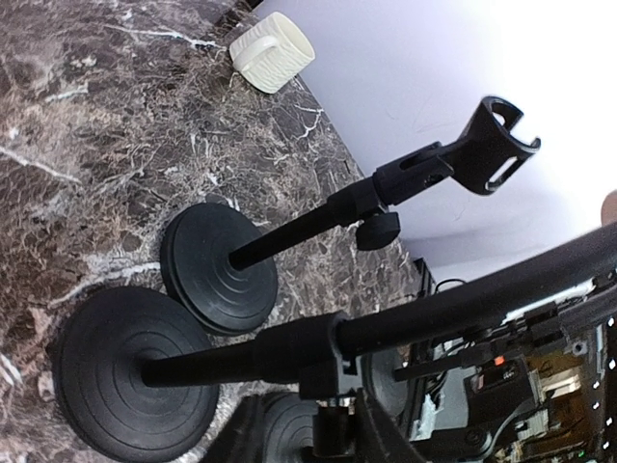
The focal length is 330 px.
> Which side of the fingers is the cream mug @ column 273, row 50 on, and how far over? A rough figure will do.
4 centimetres to the left, approximately.
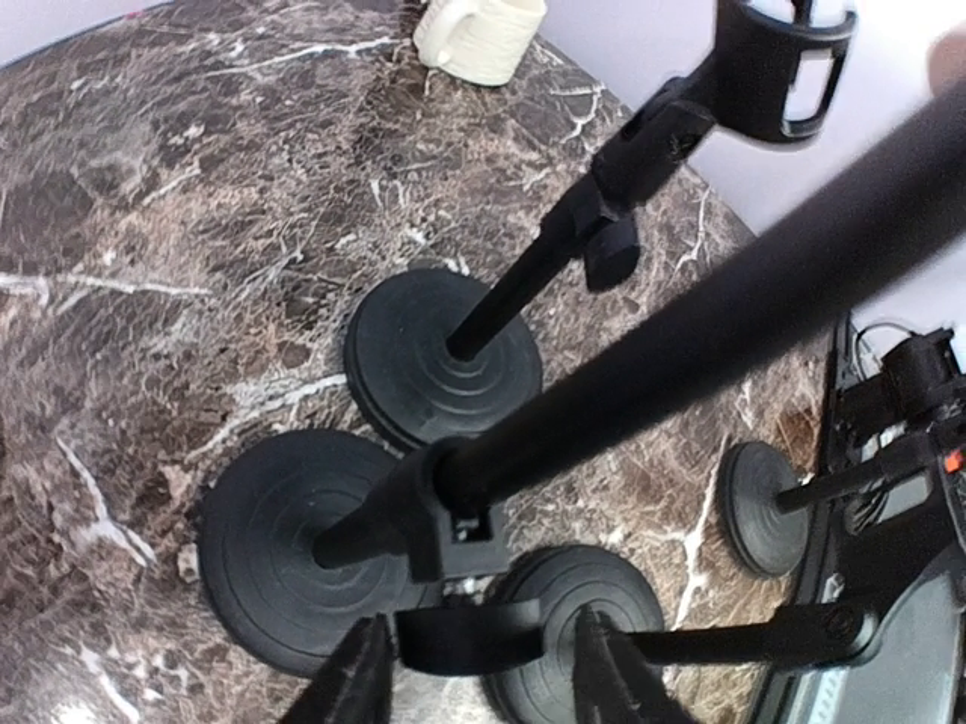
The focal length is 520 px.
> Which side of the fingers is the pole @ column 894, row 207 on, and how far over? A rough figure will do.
3 centimetres to the right, approximately.
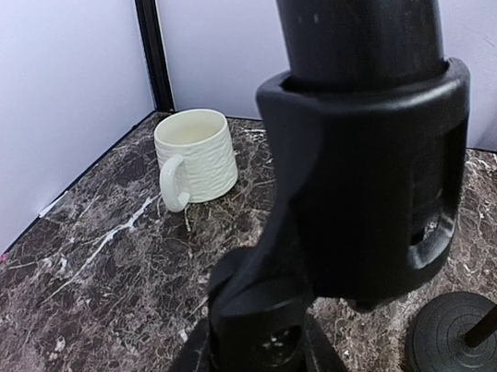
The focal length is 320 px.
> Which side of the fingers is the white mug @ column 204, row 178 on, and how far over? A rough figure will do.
6 centimetres to the left, approximately.
